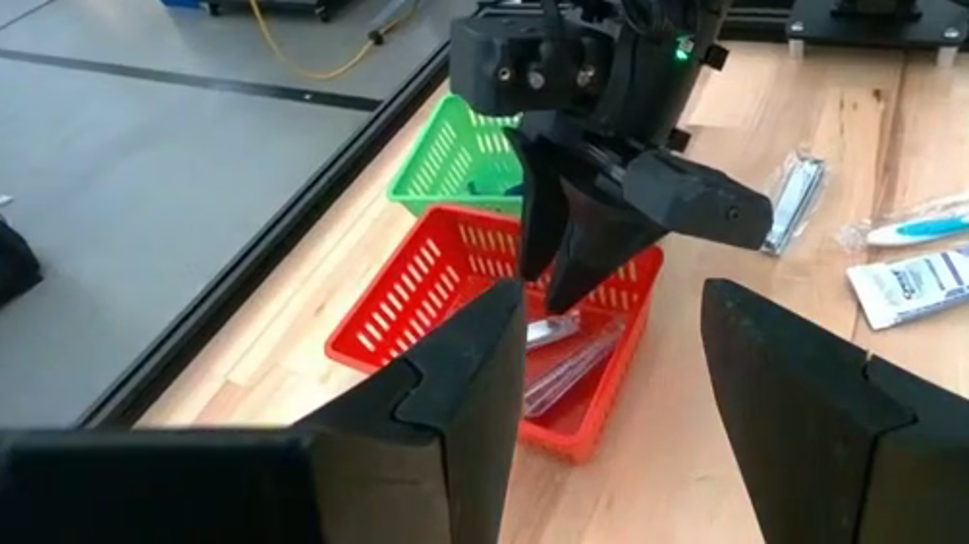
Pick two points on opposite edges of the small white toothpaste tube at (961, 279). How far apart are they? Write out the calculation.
Real size: about 2.8 cm
Endpoints: (956, 250), (965, 301)
Size in the image = sqrt((965 - 956)^2 + (301 - 250)^2) = 52 px
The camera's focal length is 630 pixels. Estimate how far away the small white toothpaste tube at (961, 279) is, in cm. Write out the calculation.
Distance = focal length * real size / size in the image = 630 * 2.8 / 52 = 33.9 cm
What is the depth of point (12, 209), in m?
2.310
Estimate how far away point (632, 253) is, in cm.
29.1
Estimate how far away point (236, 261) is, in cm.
44.9
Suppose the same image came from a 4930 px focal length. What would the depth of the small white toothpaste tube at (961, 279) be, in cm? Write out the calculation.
Distance = focal length * real size / size in the image = 4930 * 2.8 / 52 = 265.5 cm
